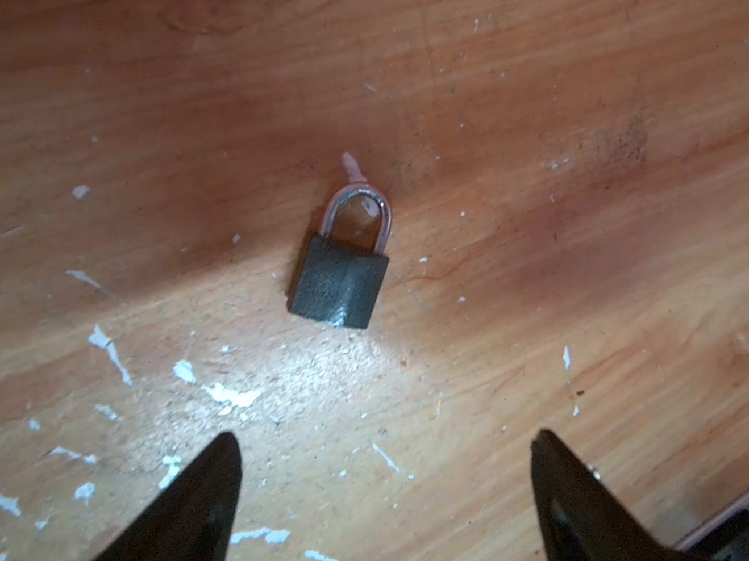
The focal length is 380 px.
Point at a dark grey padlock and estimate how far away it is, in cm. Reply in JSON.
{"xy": [342, 280], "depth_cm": 14.0}
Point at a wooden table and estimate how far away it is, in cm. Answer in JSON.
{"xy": [655, 259], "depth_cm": 21.0}
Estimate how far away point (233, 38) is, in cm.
12.5
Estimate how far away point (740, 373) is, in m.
0.259
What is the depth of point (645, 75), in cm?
18.4
